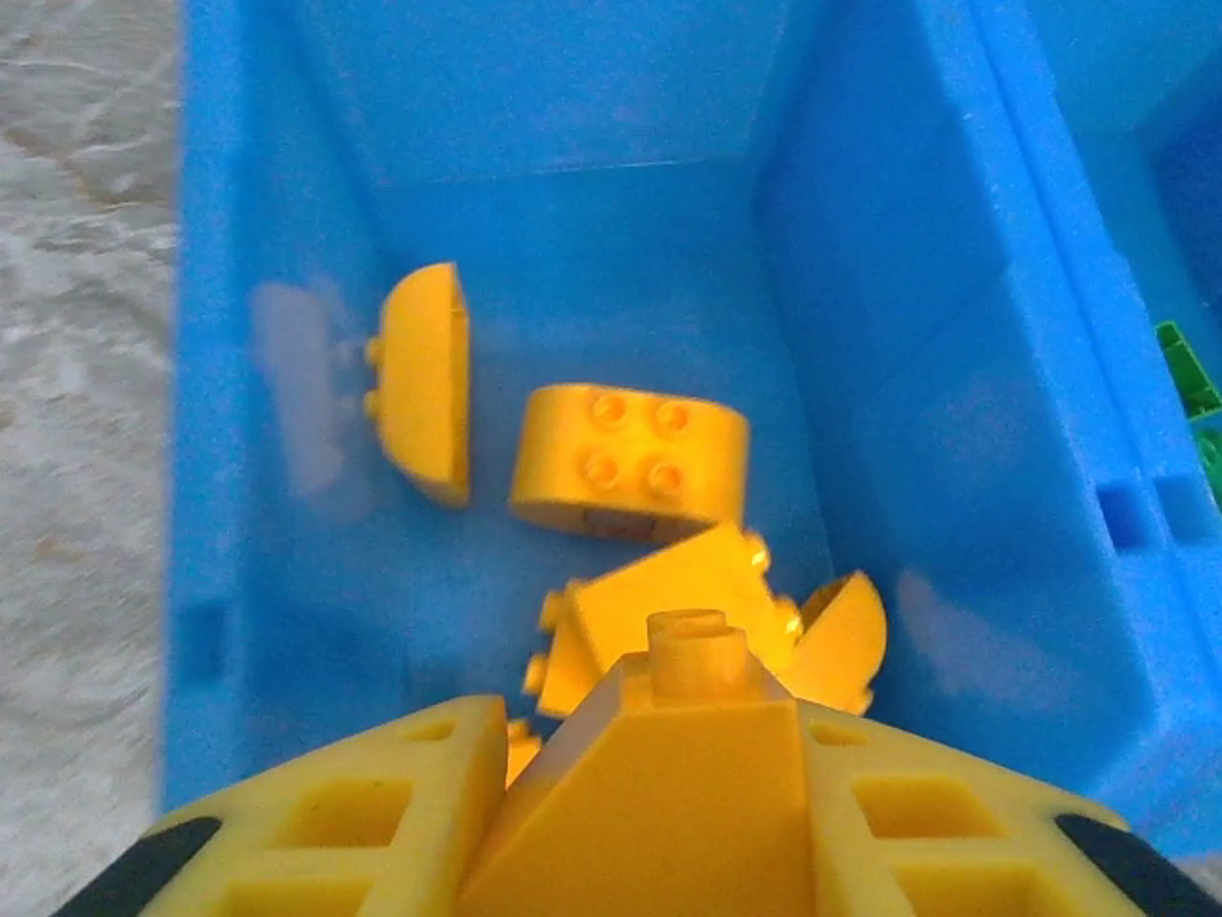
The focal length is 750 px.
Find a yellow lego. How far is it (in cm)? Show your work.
Location: (617, 463)
Endpoints: (520, 450), (746, 480)
Size in the image = sqrt((746 - 520)^2 + (480 - 450)^2) = 228 px
Real size ≈ 6.0 cm
Depth = focal length * real size / size in the image = 750 * 6.0 / 228 = 19.7 cm
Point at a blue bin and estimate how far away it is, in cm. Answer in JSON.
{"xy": [770, 209], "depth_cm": 24.4}
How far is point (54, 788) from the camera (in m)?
0.20
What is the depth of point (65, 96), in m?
0.26
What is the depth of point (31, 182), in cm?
24.9
